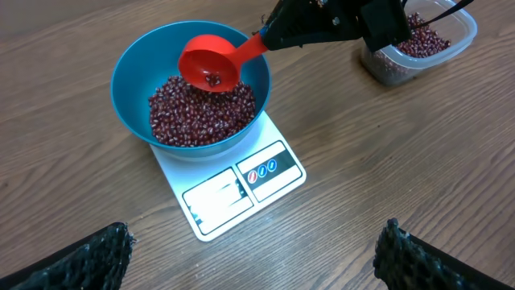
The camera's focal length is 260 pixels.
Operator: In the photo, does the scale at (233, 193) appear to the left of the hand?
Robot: Yep.
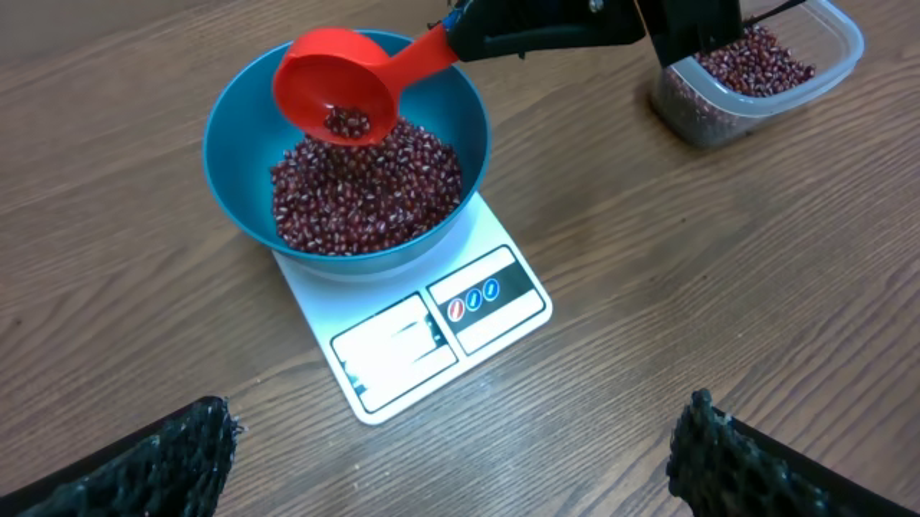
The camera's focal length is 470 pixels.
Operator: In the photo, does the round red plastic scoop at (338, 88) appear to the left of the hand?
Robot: Yep.
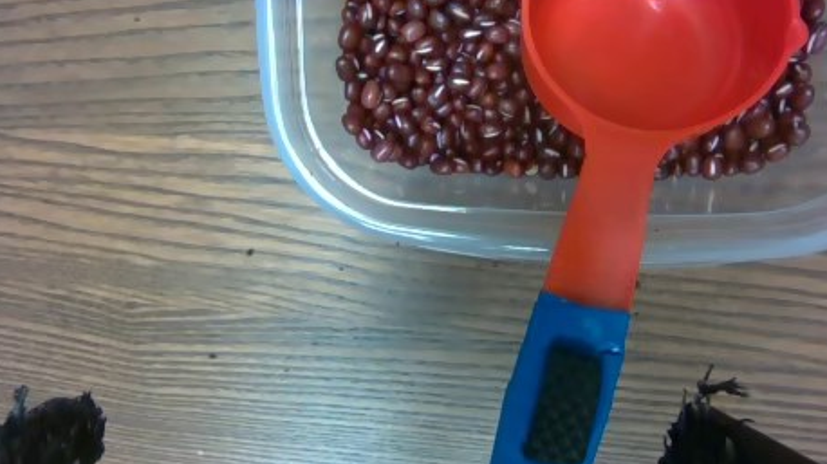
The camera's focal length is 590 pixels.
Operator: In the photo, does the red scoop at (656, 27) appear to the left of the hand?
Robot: Nope.
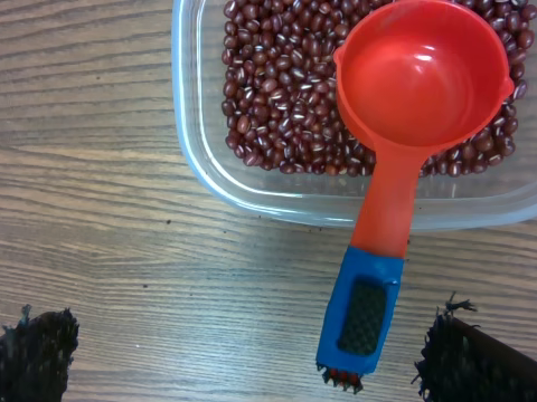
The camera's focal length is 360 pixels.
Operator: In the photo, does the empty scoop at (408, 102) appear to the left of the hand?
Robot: Nope.
